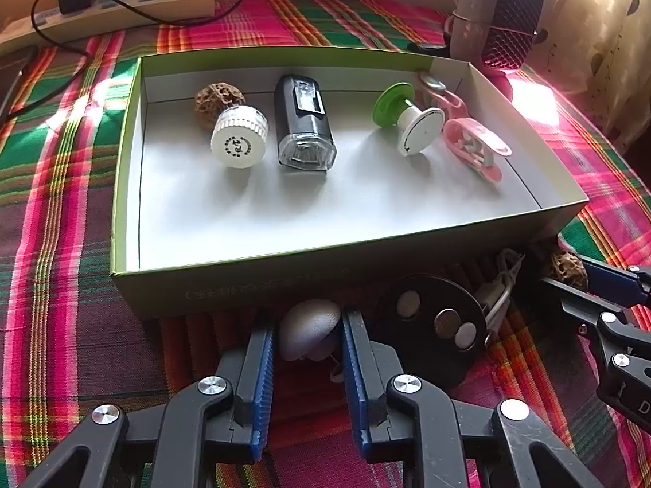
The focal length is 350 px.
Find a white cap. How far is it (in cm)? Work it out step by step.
Position in the image: (239, 137)
Edge pixels: (235, 168), (243, 104)
Size in pixels = √((243 − 235)² + (168 − 104)²) = 64 px
Physical size ≈ 3.2 cm
Depth = focal length × physical size / size in pixels = 350 × 3.2 / 64 = 17.5 cm
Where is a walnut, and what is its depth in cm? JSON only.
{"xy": [219, 98], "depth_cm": 17.3}
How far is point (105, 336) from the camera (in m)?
0.116
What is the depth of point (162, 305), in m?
0.113
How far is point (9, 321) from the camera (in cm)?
10.8
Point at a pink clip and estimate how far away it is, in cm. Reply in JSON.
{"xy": [476, 144], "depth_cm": 19.8}
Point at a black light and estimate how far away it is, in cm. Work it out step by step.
Position in the image: (305, 121)
Edge pixels: (275, 126), (328, 122)
Size in pixels = √((328 − 275)² + (126 − 122)²) = 53 px
Physical size ≈ 2.8 cm
Depth = focal length × physical size / size in pixels = 350 × 2.8 / 53 = 18.5 cm
